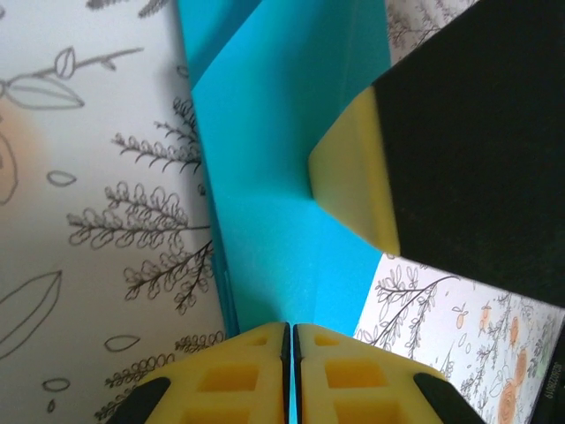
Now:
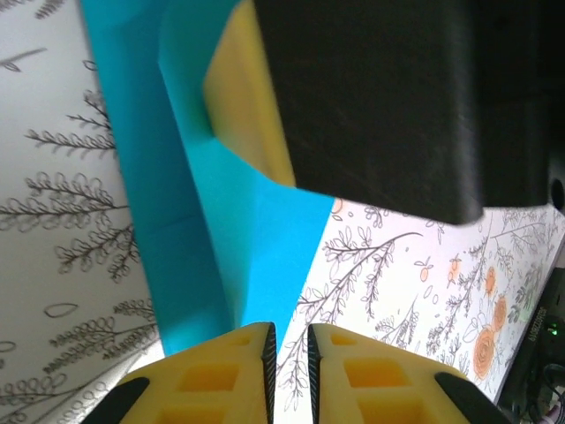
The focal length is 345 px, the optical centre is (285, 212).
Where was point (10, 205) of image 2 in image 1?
[85, 216]
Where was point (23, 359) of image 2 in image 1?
[75, 401]
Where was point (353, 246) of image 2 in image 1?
[402, 286]
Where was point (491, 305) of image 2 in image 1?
[514, 357]
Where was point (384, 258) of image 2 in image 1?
[427, 301]
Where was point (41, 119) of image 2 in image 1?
[129, 124]
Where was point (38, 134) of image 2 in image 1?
[124, 139]
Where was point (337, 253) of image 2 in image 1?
[388, 294]
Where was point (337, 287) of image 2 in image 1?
[385, 330]
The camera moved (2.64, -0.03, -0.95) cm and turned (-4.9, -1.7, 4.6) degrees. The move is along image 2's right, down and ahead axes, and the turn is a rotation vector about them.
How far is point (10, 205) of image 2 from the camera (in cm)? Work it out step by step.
Match in image 1: (85, 216)
Lens distortion: small
Corrected for the turn = (85, 216) rotated by (4.9, 1.7, -4.6) degrees = (98, 202)
Disparity in x = 98 - 10 = 88 px
Pixels from centre = 98 - 285 = -187 px
Depth = (focal length * move right - pixels from centre * move ahead) / disparity = (345 * 2.64 - (-187) * (-0.95)) / 88 = (910.8 - 177.65) / 88 = 733.15 / 88 = 8.3 cm
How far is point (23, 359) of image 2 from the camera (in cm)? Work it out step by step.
Match in image 1: (75, 401)
Lens distortion: small
Corrected for the turn = (75, 401) rotated by (4.9, 1.7, -4.6) degrees = (111, 376)
Disparity in x = 111 - 23 = 88 px
Pixels from centre = 111 - 285 = -174 px
Depth = (focal length * move right - pixels from centre * move ahead) / disparity = (345 * 2.64 - (-174) * (-0.95)) / 88 = (910.8 - 165.3) / 88 = 745.5 / 88 = 8.5 cm
